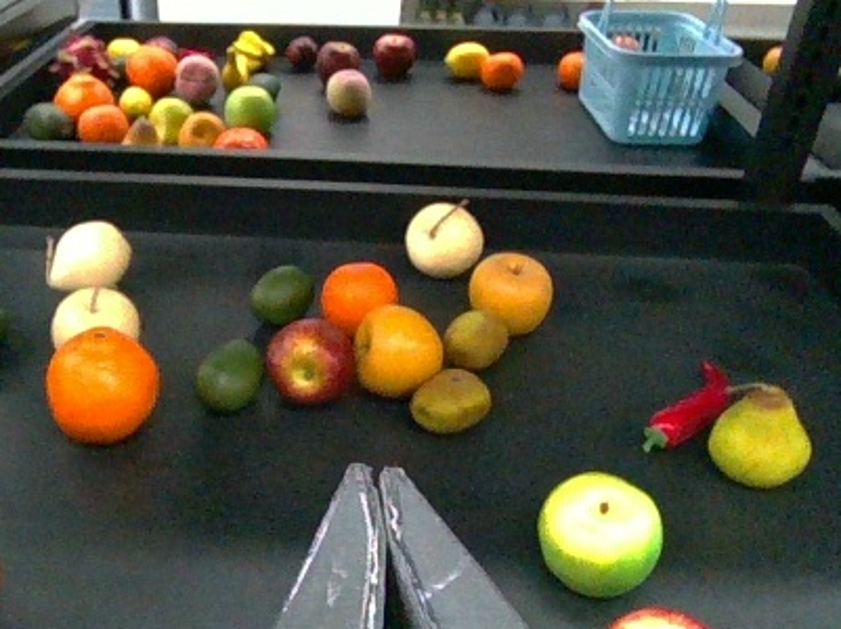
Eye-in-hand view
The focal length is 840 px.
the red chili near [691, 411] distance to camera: 73.8 cm
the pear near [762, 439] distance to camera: 66.2 cm
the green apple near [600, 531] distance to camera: 57.1 cm
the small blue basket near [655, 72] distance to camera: 137.6 cm
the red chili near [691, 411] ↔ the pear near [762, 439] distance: 8.1 cm
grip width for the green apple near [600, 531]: 8.4 cm
